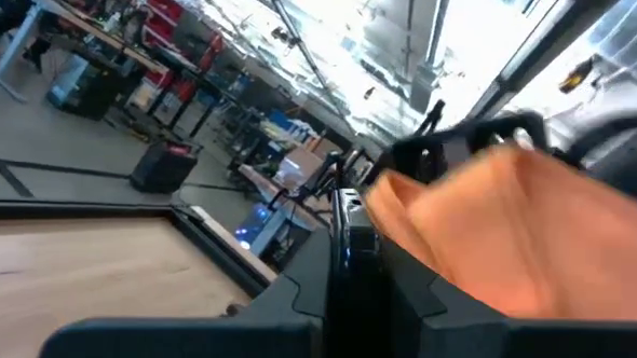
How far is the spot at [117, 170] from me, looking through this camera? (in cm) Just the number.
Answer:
290.9
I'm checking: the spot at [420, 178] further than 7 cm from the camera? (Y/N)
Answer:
Y
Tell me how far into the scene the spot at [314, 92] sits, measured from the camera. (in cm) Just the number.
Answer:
494.6
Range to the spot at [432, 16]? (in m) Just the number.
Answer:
3.679
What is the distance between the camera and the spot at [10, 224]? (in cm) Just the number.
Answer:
42.4
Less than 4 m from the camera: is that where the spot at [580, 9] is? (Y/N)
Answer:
Y
